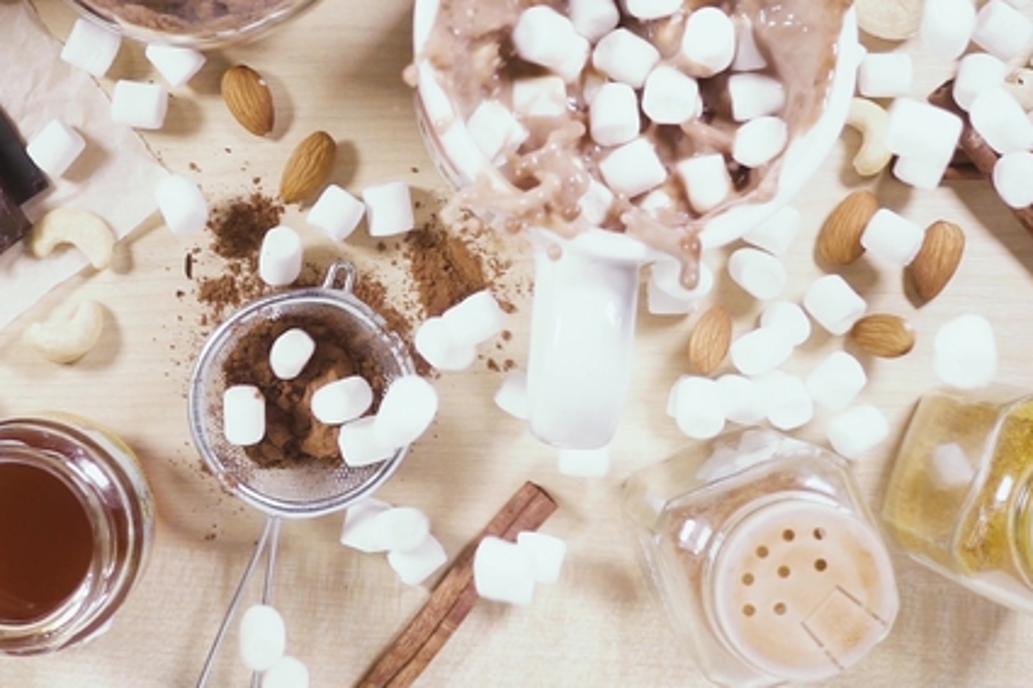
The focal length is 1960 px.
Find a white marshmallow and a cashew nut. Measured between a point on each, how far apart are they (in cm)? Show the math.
White marshmallow: at (922, 142), depth ~ 56.9 cm
Cashew nut: at (74, 234), depth ~ 57.8 cm
Gap in the image plane ~ 24.9 cm
Depth gap = 57.8 - 56.9 = 0.9 cm
Distance = sqrt(gap in the image plane**2 + depth gap**2) = sqrt(24.9**2 + 0.9**2) = 24.9 cm
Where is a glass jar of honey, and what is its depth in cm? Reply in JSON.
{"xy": [30, 533], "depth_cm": 57.3}
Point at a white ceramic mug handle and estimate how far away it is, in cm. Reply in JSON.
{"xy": [579, 346], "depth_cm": 49.2}
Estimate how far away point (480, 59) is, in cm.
50.5
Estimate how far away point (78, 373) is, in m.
0.591
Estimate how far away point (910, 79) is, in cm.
57.9
